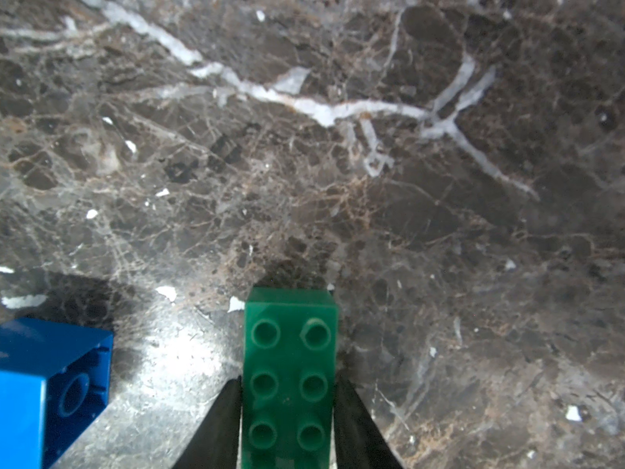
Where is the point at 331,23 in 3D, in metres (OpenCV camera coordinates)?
(0.006, -0.073, 0.101)

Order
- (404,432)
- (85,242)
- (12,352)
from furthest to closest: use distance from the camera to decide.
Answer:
(404,432) → (85,242) → (12,352)

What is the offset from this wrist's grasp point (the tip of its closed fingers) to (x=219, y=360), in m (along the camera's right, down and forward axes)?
(-0.029, -0.004, 0.011)

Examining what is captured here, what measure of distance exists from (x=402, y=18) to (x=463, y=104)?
0.038m

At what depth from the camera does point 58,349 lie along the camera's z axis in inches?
3.17

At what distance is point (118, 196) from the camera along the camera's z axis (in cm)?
9.6

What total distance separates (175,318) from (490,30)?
0.159 metres

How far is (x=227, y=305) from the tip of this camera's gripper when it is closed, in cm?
3.7

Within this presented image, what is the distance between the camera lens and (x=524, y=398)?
121 mm

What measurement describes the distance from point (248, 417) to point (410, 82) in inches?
4.97

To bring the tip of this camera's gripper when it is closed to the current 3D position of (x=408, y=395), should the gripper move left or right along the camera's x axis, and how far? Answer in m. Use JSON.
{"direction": "right", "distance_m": 0.049}

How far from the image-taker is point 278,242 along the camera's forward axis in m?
0.104

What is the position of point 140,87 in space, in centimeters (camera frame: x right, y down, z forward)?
(-6.5, -5.2, 9.4)

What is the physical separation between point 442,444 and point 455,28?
0.157 meters

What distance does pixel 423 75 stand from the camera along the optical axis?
0.348ft

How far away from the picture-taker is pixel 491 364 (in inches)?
4.64

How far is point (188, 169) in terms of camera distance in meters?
0.098

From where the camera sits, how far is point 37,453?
68mm

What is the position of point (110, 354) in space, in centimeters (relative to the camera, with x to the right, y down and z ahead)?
(-8.2, 4.6, 9.8)

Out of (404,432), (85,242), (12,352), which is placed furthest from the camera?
(404,432)

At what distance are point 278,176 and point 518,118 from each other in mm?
95

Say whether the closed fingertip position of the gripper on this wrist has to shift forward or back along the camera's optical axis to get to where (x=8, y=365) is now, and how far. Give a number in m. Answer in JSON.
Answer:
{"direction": "back", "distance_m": 0.025}

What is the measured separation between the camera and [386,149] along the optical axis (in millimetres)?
106

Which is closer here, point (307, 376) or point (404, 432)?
point (307, 376)

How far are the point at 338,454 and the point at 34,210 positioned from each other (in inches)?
5.46

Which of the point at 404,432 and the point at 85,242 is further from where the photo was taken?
the point at 404,432

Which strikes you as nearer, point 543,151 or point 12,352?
point 12,352
